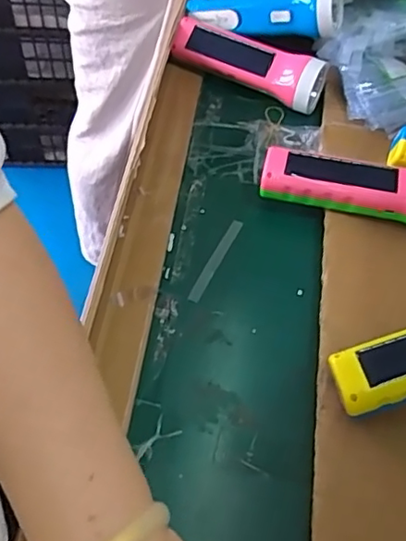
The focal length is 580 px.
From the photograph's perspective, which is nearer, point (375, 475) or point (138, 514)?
point (138, 514)

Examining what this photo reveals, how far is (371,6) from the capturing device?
0.559 metres

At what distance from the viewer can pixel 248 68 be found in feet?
1.913

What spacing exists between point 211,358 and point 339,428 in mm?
107

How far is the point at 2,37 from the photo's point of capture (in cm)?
116.5

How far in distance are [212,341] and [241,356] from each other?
0.026m

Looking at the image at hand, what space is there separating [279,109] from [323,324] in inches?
9.87

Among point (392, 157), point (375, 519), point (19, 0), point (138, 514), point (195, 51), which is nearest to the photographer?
point (138, 514)

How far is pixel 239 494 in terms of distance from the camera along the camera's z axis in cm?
38.6

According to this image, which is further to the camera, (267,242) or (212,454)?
(267,242)

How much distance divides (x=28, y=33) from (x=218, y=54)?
2.309 ft

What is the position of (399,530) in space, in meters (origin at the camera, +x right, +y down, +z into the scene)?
(0.121, 0.160, 0.362)

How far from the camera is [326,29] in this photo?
0.563 metres

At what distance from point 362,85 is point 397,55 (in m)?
0.044

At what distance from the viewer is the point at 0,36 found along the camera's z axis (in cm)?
116.5

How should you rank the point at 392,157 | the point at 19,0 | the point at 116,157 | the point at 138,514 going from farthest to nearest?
1. the point at 19,0
2. the point at 116,157
3. the point at 392,157
4. the point at 138,514

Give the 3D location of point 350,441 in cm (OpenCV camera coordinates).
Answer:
(9.7, 11.3, 38.6)

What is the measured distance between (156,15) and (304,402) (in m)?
0.538

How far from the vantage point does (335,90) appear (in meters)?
0.562

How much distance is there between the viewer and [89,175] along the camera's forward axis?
1019mm

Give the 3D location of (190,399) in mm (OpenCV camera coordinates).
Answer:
(-8, 92, 427)

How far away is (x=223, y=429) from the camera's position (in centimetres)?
41.3

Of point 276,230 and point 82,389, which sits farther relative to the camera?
point 276,230
